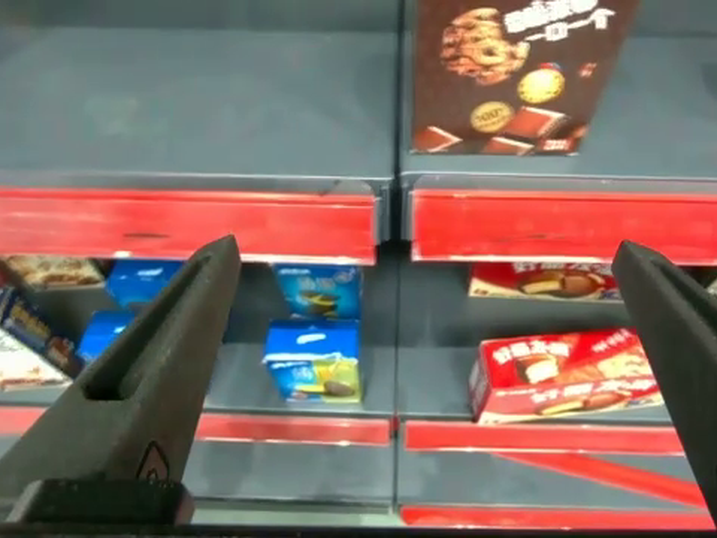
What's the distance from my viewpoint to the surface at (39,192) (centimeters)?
28.5 centimeters

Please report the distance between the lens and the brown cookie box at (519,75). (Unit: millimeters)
222 millimeters

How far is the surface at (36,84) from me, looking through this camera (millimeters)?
329 millimeters

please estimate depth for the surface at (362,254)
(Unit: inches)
11.3 inches

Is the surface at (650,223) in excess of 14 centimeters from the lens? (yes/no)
yes

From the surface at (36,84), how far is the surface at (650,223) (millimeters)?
384 millimeters

